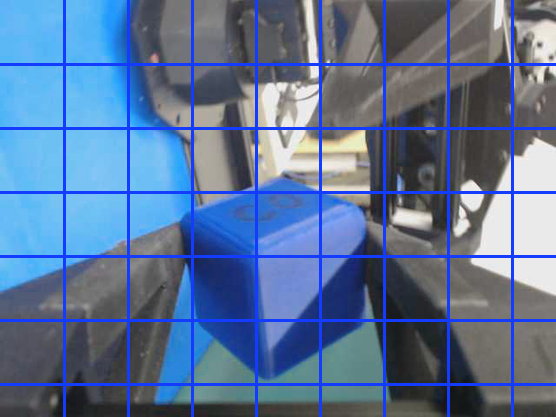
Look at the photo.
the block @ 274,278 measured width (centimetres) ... 5.0
